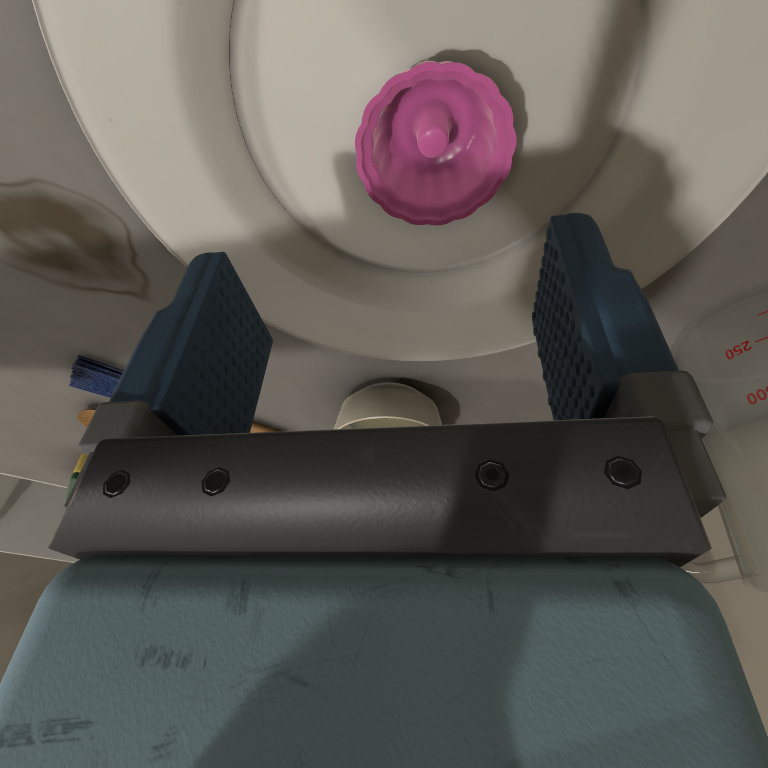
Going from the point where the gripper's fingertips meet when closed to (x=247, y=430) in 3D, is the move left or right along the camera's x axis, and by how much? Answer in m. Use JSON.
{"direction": "left", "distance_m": 0.042}

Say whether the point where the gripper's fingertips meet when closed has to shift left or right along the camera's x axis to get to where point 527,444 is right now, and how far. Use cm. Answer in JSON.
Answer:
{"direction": "right", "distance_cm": 2.0}

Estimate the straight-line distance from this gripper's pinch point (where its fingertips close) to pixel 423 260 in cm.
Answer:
11.5

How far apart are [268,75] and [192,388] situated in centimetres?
13.6

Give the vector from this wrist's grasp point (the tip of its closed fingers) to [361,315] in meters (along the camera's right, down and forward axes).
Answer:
(-0.014, -0.011, 0.122)

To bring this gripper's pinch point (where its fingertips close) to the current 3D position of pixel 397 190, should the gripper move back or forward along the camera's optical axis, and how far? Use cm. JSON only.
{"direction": "forward", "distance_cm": 5.4}

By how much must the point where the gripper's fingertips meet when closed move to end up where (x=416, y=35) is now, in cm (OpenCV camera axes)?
(1.0, -9.6, 2.6)

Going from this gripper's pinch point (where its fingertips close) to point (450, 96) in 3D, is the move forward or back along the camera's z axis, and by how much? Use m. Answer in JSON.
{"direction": "forward", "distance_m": 0.040}

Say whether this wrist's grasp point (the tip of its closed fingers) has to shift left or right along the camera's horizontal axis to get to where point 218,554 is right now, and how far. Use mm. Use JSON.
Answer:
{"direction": "left", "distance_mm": 26}

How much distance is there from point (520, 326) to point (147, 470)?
8.61 inches

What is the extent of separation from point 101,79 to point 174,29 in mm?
33

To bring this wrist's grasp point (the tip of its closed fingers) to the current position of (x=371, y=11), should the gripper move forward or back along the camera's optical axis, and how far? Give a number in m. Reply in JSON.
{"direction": "forward", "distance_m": 0.021}

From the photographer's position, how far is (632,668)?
4.7 centimetres

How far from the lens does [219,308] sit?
115 mm

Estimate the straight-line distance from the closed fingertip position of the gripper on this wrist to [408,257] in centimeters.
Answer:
11.3

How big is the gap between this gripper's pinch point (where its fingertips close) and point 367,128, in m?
0.071

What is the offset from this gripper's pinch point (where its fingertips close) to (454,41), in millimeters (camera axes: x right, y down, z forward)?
(24, -95, 27)

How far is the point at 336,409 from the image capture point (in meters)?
0.377

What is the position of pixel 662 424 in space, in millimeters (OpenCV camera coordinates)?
(41, 6, 63)

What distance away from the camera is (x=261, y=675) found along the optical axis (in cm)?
5.2
